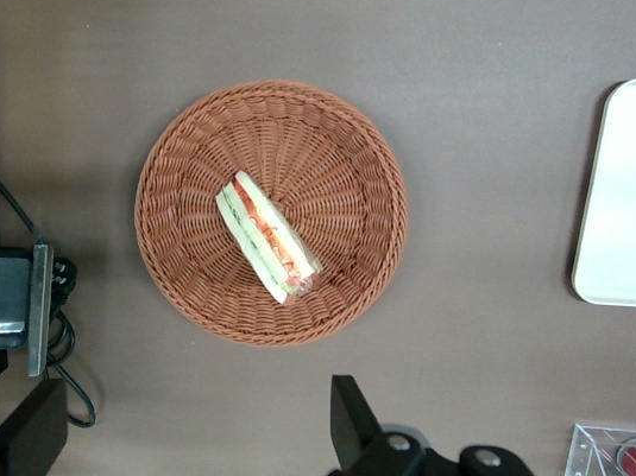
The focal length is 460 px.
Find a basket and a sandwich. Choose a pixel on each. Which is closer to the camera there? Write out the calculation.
Basket: pixel (190, 264), depth ~ 54.9 cm
Sandwich: pixel (264, 236), depth ~ 46.5 cm
Comparison: 46.5 < 54.9
Closer to the camera: sandwich
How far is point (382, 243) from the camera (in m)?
0.511
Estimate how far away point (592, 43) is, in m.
0.506
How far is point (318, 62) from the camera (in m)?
0.519
